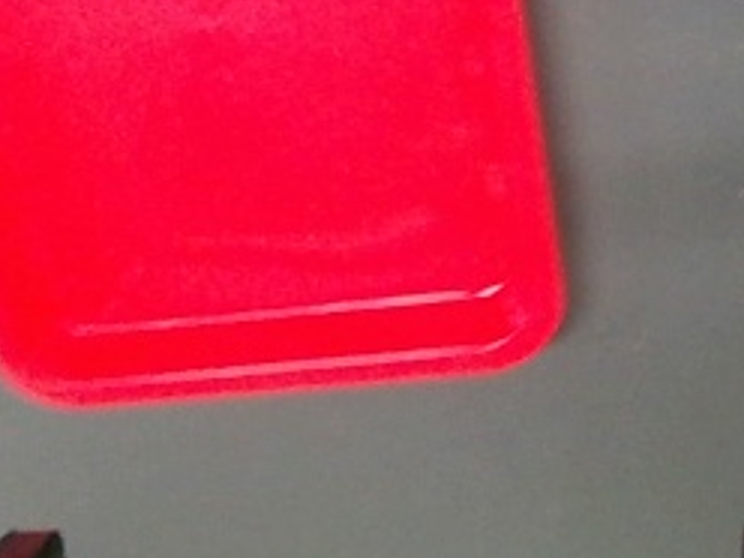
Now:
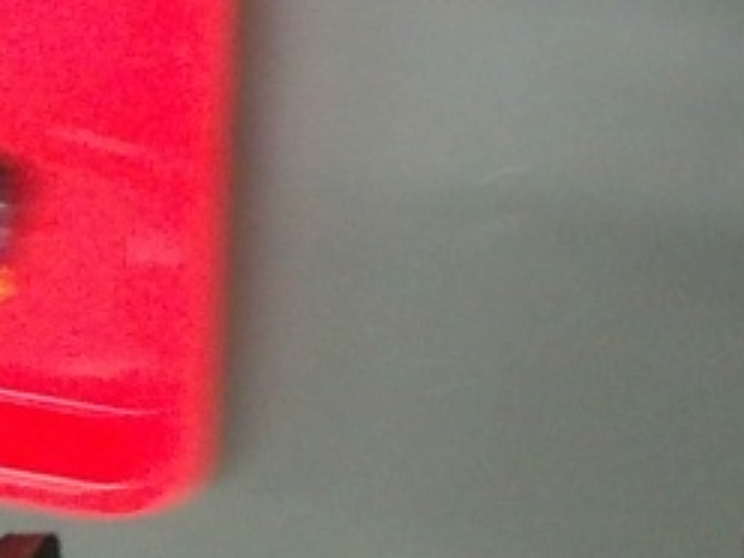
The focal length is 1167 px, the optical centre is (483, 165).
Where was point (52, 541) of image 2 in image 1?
on the gripper
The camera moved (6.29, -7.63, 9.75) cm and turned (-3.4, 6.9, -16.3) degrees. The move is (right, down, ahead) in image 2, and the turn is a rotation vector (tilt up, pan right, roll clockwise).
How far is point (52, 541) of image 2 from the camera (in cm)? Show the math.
Same point in image 1: it moves with the camera, so can't triangulate
Depth: about 14.7 cm
